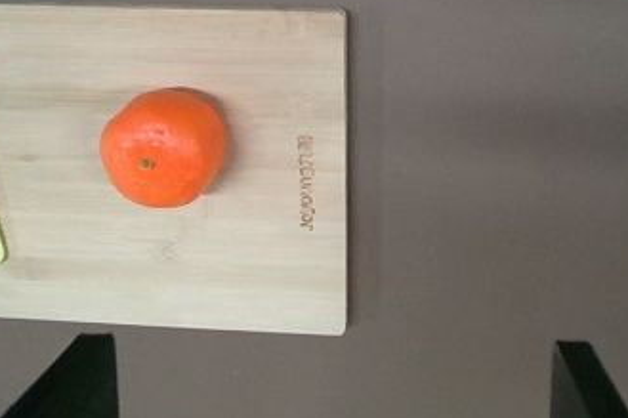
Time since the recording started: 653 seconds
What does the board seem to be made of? It seems to be made of light-coloured wood or bamboo.
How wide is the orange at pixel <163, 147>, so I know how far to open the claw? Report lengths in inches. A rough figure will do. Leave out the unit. 3
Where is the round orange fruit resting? The fruit is resting on the cutting board.
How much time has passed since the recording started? 653 seconds have passed since the recording started.
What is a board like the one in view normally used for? Cutting and preparing food
